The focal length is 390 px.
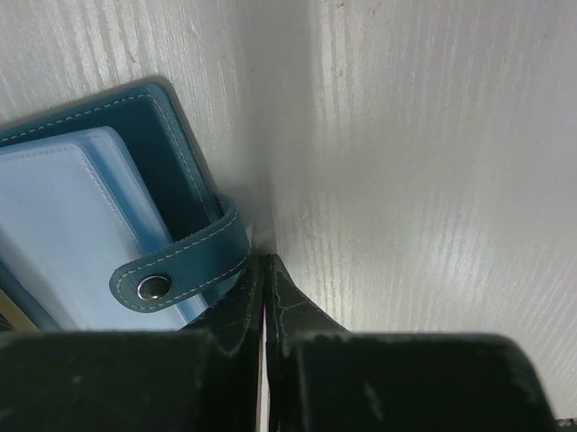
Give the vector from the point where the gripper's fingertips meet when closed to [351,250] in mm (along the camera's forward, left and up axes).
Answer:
(1, -33, 4)

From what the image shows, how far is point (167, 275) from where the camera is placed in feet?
0.38

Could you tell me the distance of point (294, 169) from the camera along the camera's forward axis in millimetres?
128

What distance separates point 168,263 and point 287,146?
0.05 metres

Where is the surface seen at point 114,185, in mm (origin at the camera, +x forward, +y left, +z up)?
(114, 52, 9)

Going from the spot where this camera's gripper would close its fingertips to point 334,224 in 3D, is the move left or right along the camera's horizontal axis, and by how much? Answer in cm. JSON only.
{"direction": "right", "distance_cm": 2.6}

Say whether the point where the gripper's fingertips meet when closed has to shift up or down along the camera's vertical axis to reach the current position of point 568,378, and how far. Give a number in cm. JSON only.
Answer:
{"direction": "down", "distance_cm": 7.0}

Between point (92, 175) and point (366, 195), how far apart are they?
0.290 feet

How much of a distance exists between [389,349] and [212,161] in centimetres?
10.0

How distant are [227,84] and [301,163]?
34 millimetres

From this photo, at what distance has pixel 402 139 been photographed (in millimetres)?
126

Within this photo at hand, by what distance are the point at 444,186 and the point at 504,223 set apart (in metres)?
0.03

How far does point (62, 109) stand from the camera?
0.11 metres

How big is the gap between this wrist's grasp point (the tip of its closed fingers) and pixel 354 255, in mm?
35

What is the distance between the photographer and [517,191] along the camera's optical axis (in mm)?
141

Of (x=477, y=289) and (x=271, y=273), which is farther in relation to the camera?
(x=477, y=289)

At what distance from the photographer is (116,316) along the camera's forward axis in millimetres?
142

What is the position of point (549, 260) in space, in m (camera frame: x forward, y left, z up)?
(0.162, -0.105, -0.018)

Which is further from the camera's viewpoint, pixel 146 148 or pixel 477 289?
pixel 477 289

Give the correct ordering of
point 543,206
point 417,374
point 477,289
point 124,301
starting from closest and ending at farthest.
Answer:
point 417,374 → point 124,301 → point 543,206 → point 477,289

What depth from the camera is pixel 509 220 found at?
148mm

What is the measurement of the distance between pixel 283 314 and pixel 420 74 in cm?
7.9

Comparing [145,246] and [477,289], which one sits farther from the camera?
[477,289]

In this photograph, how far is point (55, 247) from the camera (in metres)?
0.13

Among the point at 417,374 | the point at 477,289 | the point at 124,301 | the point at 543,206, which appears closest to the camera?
the point at 417,374

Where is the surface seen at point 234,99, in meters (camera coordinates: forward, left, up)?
(0.113, 0.016, 0.034)

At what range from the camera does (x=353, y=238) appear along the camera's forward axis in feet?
0.48
